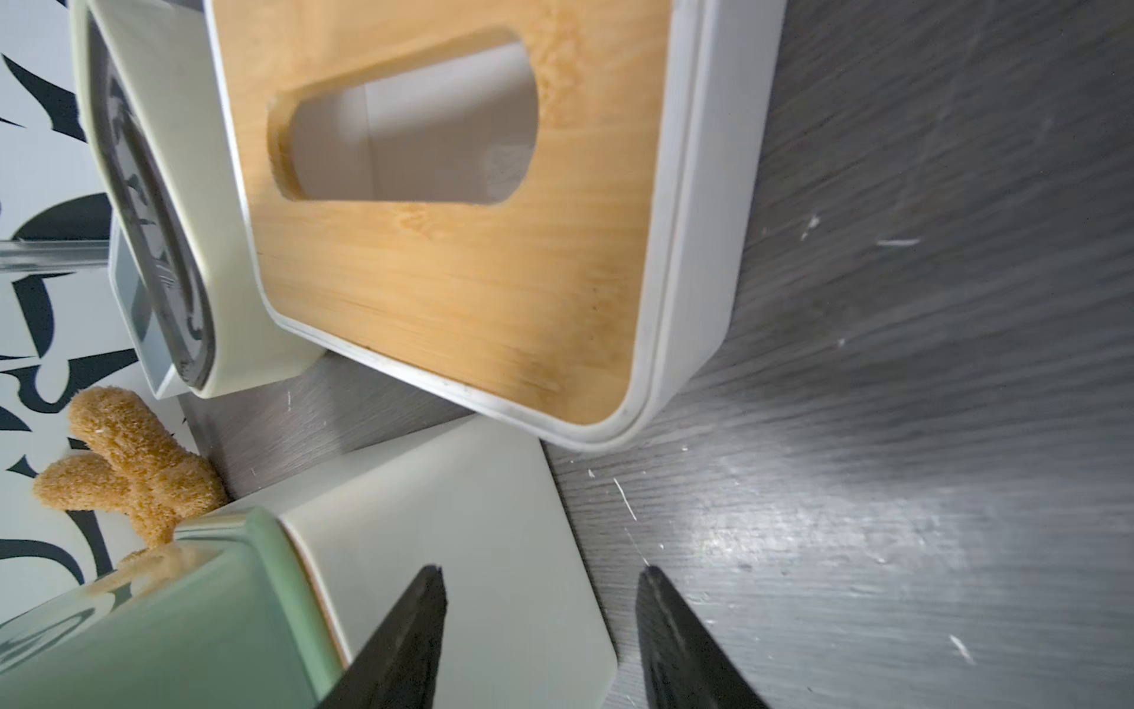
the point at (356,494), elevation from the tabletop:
75 mm.
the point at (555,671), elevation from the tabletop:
33 mm.
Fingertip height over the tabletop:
62 mm.
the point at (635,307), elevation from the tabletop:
55 mm.
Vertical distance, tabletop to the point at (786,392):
0 mm.
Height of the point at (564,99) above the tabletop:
54 mm.
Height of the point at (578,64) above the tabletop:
54 mm.
